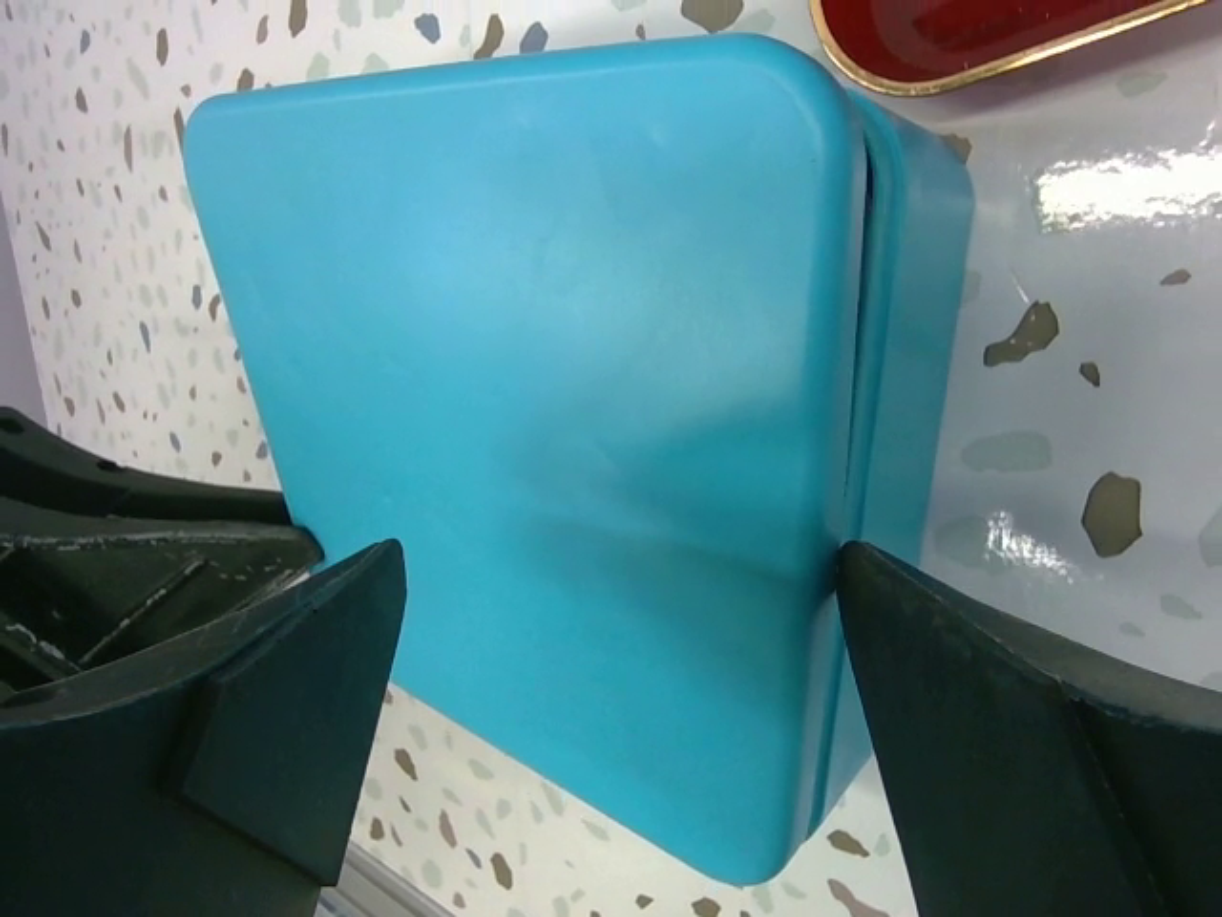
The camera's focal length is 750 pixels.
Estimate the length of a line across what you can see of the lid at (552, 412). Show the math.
Actual size ≈ 17.6 cm
Opposite edges: (515, 60), (594, 805)
Size in the image = √((594 − 515)² + (805 − 60)²) = 749 px
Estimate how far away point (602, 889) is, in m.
0.319
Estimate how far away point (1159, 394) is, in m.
0.167
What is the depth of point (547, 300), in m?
0.148
